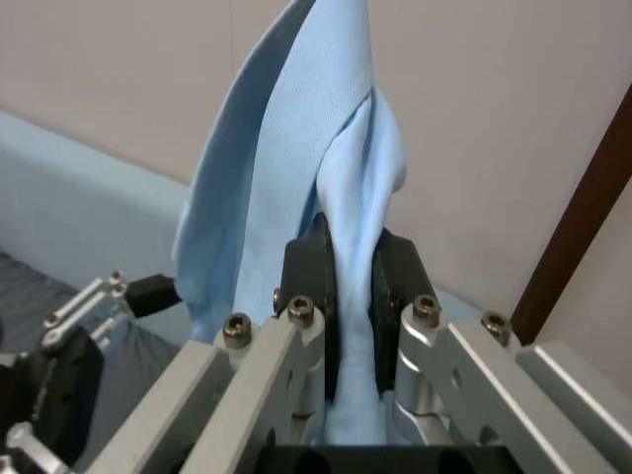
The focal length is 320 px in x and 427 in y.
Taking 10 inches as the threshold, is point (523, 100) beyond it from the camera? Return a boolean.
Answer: true
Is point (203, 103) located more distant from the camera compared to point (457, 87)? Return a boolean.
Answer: true
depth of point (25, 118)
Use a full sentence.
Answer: The estimated depth of point (25, 118) from the camera is 38.2 inches.
